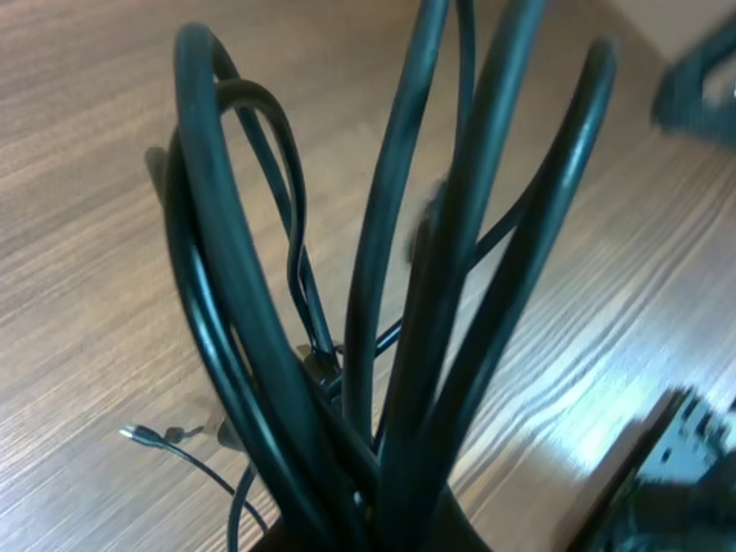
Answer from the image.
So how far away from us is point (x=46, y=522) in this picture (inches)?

14.1

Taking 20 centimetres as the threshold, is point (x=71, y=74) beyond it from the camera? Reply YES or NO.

YES.

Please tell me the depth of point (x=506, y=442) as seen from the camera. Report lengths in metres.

0.466

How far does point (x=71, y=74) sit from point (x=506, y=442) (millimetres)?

542

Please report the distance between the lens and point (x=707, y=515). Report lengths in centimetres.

35.1

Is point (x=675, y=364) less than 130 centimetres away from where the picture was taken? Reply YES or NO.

YES.

